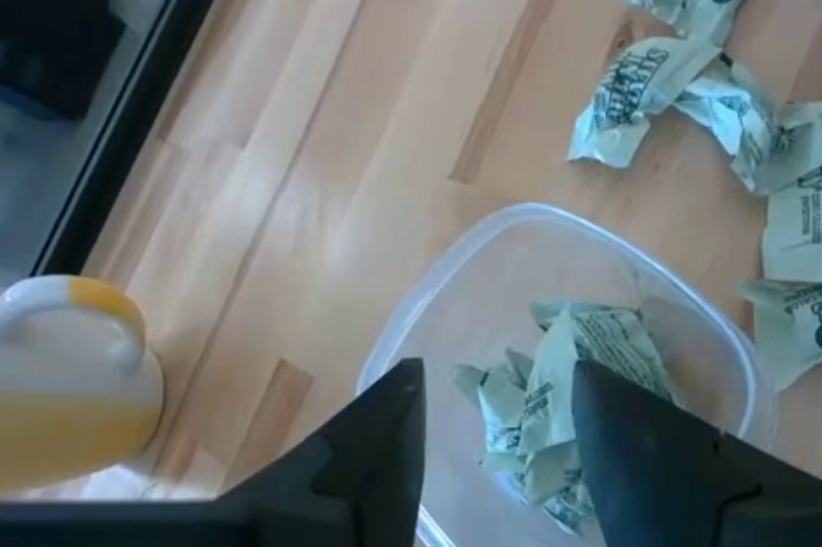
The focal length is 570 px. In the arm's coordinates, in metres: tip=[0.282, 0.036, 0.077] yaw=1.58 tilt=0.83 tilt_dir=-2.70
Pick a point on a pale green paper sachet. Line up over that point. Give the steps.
Pale green paper sachet: at (660, 62)
Going straight down, the gripper lands at: (555, 415)
Gap right in the image: about 0.039 m
Gap up in the image: about 0.113 m
Image right, in the arm's axes = (cos(yaw), sin(yaw)) = (cos(1.58), sin(1.58)) = (-0.009, 1.000)
Image up, in the arm's axes = (-sin(yaw), cos(yaw)) = (-1.000, -0.009)
Move = gap right * image right + gap up * image up = 0.039 * (-0.009, 1.000) + 0.113 * (-1.000, -0.009) = (-0.113, 0.038) m
New position = tip + move = (0.282, 0.036) + (-0.113, 0.038) = (0.169, 0.074) m
Distance to move = sqrt((-0.113)^2 + 0.038^2) = 0.119 m
Lined up already (within 0.02 m)? 0.119 >= 0.02, so no
